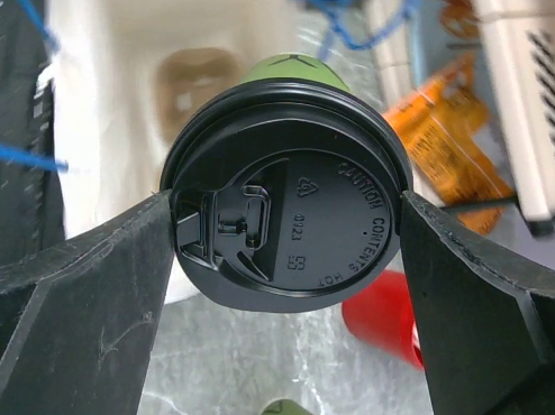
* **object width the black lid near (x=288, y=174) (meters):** 0.071
